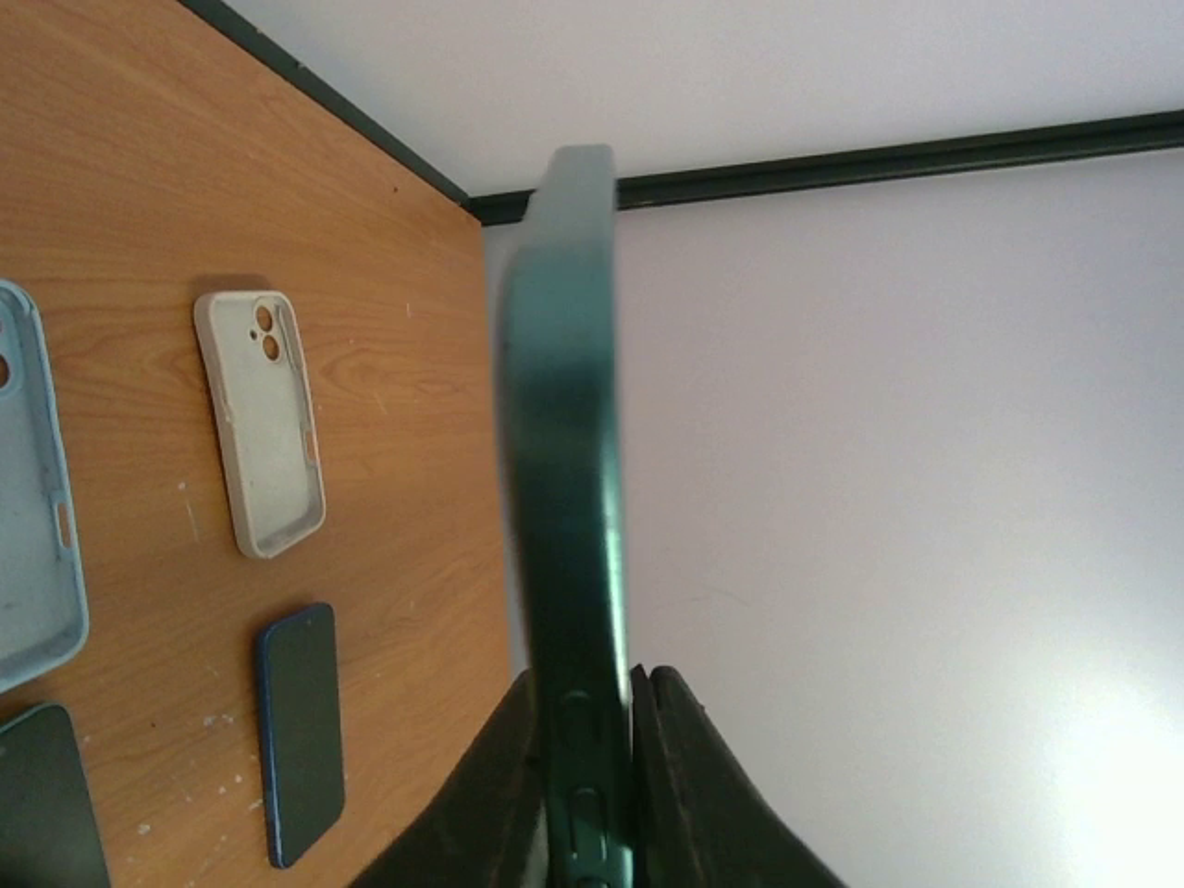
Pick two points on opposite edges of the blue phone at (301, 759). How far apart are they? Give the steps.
True size ≈ 14.7 cm
Edge pixels: (292, 612), (308, 849)
Size in pixels = √((308 − 292)² + (849 − 612)²) = 238 px
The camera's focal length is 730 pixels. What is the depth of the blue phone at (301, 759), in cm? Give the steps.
Distance = focal length × true size / size in pixels = 730 × 14.7 / 238 = 45.1 cm
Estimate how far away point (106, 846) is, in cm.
31.3
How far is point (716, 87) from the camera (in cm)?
59.3
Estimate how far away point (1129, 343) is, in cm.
74.2
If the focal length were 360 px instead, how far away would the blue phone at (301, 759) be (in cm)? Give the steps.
Distance = focal length × true size / size in pixels = 360 × 14.7 / 238 = 22.2 cm
